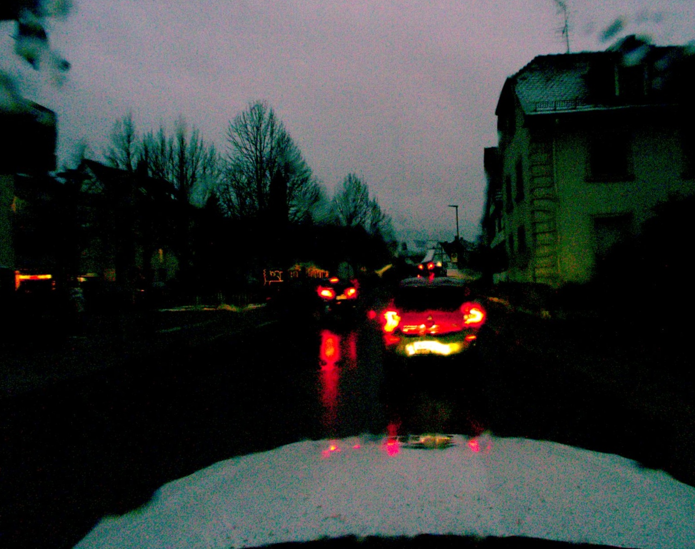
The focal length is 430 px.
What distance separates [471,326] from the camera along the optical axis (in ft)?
20.6

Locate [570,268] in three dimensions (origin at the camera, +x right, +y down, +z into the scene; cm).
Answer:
(738, -18, 1341)

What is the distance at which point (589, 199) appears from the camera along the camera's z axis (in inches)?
523

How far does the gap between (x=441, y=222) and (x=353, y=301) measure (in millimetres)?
8556

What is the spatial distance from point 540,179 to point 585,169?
5.01 feet

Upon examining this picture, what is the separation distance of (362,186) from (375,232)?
5.06 m

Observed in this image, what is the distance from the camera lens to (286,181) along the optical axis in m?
27.7

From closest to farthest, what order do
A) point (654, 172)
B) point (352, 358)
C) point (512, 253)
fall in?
point (352, 358) < point (654, 172) < point (512, 253)

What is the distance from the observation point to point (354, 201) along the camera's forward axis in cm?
4658

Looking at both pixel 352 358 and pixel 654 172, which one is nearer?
pixel 352 358

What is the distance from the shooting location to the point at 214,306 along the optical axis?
20.7 meters

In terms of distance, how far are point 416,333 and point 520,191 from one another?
12.7 m

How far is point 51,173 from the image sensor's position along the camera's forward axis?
928cm

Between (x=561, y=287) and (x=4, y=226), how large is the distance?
37.8m

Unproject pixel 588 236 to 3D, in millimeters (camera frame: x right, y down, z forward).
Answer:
(7859, -1209, 13146)

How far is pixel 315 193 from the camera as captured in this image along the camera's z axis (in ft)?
88.9

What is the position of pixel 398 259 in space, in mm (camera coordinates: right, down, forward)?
(8600, -2452, 70118)

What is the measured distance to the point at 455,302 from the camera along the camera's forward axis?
6337 mm

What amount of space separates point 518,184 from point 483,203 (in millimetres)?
12397

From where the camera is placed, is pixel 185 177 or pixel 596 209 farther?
pixel 596 209

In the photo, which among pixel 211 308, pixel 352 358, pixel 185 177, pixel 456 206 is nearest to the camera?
pixel 456 206

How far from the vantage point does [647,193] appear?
12844 mm

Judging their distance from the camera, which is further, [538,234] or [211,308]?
[211,308]
